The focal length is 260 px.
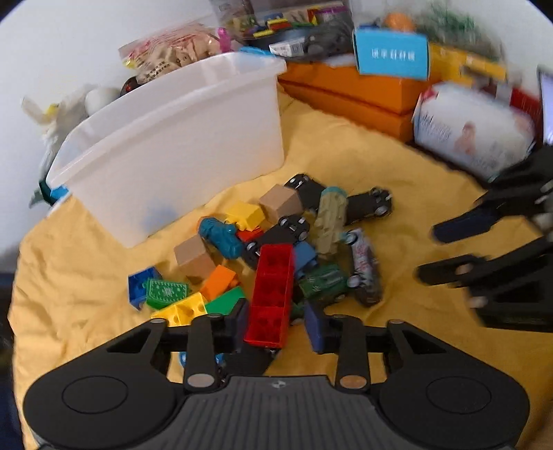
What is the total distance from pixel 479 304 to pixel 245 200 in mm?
240

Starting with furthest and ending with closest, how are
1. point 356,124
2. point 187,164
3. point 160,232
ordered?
point 356,124 → point 160,232 → point 187,164

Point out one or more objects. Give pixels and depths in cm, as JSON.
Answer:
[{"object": "long red brick", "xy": [271, 277], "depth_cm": 16.8}, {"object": "green car", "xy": [323, 284], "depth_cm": 18.7}, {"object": "white plastic bin", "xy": [194, 138], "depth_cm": 23.0}]

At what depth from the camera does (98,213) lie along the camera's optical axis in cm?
22.5

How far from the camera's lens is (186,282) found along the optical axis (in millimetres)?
228

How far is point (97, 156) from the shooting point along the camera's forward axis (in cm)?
17.6

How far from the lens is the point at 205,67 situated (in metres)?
0.30

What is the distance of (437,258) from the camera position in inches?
7.38

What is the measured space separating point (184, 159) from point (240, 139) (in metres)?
0.06

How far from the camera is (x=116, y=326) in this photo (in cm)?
20.8

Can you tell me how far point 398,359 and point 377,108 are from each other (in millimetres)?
347

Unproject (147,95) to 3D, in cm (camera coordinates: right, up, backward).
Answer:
(-18.4, 21.3, -29.0)

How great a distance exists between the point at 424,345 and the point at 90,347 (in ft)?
0.91

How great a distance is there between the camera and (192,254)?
217 millimetres

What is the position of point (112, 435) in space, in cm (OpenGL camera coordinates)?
(-3.4, -4.0, -3.4)

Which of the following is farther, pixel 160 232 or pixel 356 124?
pixel 356 124

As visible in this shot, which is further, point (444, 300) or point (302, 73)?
point (302, 73)

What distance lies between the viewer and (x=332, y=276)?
0.19 m
